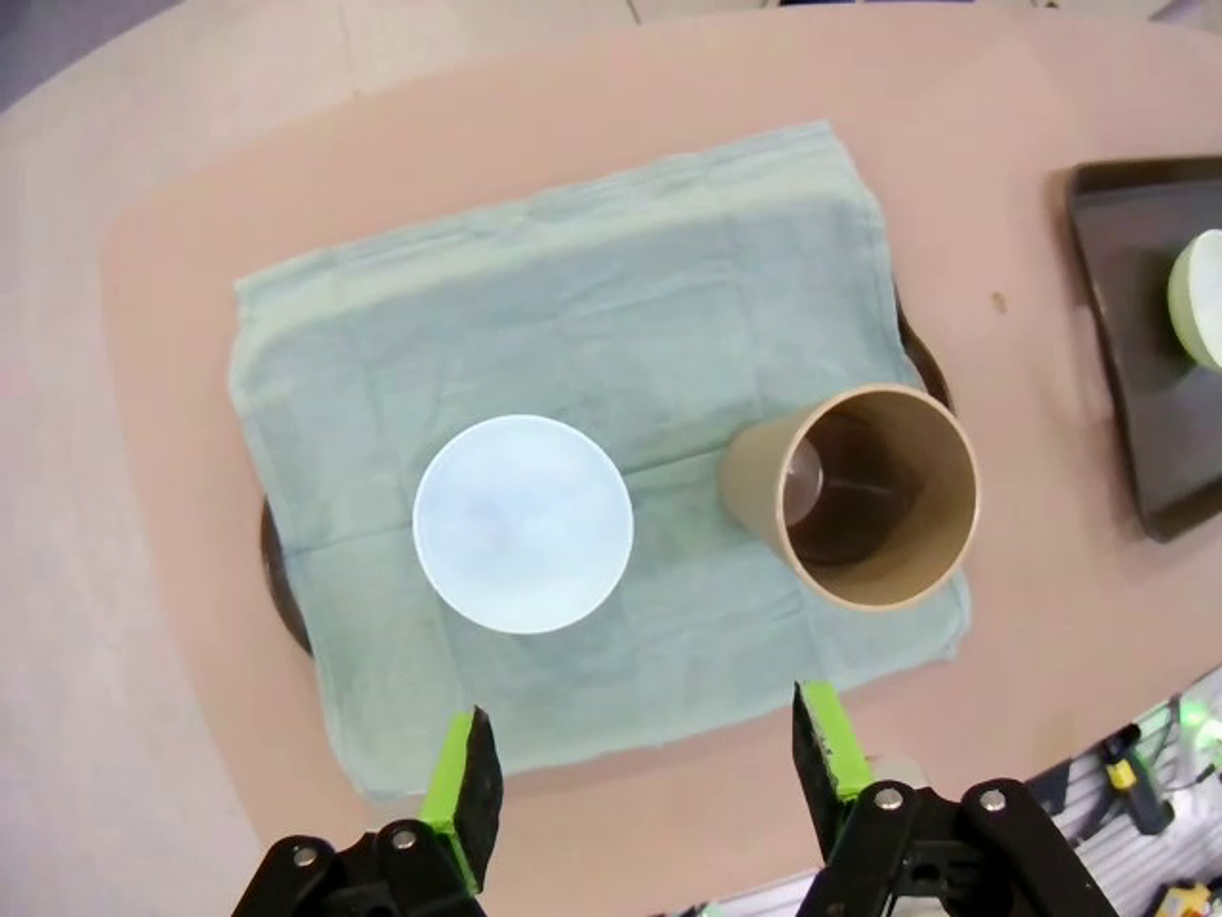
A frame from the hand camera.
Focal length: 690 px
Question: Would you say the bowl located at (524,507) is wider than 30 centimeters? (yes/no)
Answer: No.

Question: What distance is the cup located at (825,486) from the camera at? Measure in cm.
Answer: 40.4 centimeters.

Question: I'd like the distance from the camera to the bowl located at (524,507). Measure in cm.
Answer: 37.2 centimeters.

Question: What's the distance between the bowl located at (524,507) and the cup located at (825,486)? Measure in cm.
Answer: 18.1 centimeters.

